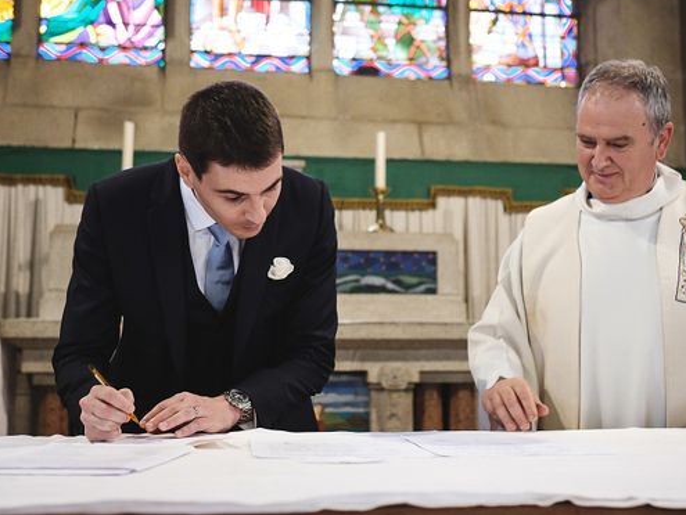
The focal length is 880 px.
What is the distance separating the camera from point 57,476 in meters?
1.29

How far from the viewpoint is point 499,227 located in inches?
335

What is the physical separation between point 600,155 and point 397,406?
8.61 ft

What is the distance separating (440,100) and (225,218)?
6.92 m

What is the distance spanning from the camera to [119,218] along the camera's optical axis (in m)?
2.35

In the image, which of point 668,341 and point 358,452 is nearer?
point 358,452

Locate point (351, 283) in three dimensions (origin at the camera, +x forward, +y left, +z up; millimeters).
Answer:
(5649, -54, -165)

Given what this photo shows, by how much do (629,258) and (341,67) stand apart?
641cm

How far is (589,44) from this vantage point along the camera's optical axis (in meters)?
9.22

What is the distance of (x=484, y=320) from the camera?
286 centimetres

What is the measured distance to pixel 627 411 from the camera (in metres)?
2.77

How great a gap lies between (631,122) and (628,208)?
36 cm

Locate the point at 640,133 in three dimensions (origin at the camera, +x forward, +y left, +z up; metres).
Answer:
(2.72, -0.93, 0.39)

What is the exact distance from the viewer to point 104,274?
237 centimetres

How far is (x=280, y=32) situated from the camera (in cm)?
894

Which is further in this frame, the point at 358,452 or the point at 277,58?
the point at 277,58

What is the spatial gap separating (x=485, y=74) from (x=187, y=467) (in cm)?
822

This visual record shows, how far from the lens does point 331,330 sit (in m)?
2.45

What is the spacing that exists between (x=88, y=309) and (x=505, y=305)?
1357mm

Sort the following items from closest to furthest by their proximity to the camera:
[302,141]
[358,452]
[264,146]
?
[358,452]
[264,146]
[302,141]

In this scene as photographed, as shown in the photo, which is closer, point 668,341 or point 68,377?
point 68,377

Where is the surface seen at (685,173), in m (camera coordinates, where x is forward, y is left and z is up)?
(8.84, -3.48, 0.85)

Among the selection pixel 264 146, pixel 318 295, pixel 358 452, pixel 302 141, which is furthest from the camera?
pixel 302 141
